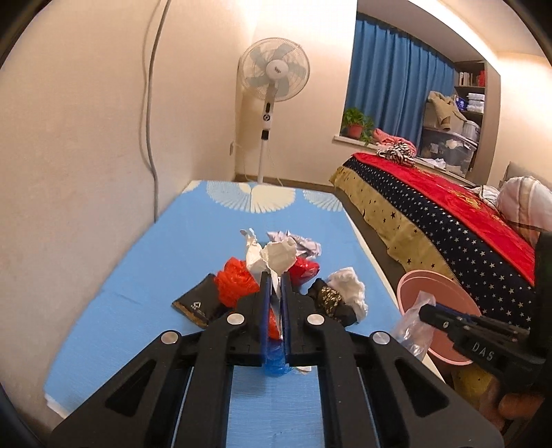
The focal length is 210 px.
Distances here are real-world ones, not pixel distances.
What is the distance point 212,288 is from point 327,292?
159 mm

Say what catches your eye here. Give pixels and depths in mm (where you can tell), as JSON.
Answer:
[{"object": "black packet", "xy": [197, 305], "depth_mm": 249}, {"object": "pink bin", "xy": [435, 289]}, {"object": "crumpled white paper bag", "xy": [273, 257], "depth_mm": 142}, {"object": "blue counter", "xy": [145, 276], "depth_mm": 276}, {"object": "clear plastic bag", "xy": [412, 322]}, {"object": "patterned dark wad", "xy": [329, 298], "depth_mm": 253}]

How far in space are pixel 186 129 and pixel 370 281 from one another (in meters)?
0.584

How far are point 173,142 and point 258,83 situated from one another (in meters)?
0.919

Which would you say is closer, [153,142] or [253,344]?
[253,344]

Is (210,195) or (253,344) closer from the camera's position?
(253,344)

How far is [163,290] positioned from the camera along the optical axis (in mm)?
263

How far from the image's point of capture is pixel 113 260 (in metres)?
0.274

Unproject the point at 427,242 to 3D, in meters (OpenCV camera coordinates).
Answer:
(0.430, 0.048, 0.490)

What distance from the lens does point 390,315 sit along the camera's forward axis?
26.0 centimetres

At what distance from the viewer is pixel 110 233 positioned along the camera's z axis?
26.2cm

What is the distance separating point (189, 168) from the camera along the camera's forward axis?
2.021ft

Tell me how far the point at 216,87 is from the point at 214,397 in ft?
3.006

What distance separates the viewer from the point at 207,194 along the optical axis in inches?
22.39

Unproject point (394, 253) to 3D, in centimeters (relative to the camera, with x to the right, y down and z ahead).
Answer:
(39.4, 9.5, 62.6)

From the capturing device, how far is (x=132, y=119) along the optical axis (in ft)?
0.867

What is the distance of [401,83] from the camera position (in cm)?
174.8

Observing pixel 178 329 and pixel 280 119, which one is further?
pixel 280 119
